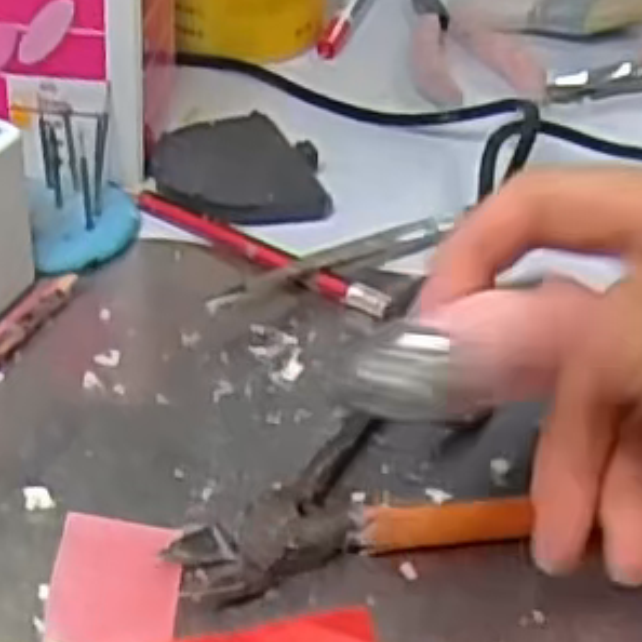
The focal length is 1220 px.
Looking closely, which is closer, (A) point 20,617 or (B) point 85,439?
(A) point 20,617

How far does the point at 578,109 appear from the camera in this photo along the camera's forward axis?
0.526 meters

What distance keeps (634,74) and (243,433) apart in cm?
28.5

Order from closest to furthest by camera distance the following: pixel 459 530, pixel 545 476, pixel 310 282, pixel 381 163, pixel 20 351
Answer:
pixel 545 476 < pixel 459 530 < pixel 20 351 < pixel 310 282 < pixel 381 163

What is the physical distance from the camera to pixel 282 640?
274 mm

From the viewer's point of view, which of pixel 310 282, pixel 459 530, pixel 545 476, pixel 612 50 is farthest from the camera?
pixel 612 50

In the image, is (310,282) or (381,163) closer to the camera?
(310,282)

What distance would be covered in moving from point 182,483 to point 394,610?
69mm

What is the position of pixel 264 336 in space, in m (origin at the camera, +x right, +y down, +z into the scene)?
(-0.018, 0.005, 0.387)

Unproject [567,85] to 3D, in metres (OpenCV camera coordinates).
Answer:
(0.106, -0.102, 0.539)

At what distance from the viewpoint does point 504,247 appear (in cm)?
29.6

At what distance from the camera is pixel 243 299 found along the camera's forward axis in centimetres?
39.2

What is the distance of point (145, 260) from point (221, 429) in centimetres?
8.9

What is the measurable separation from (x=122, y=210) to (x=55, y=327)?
63 millimetres

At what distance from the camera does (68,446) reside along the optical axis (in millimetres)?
339

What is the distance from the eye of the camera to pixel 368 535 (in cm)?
31.4

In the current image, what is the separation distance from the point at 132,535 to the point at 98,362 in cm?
7.3

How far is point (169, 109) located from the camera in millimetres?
501

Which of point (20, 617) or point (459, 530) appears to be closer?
point (20, 617)

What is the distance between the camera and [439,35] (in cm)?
56.2

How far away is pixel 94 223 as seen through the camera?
0.414 metres

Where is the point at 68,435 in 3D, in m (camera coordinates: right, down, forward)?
(-0.072, 0.033, 0.342)

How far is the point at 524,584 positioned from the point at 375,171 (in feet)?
0.681
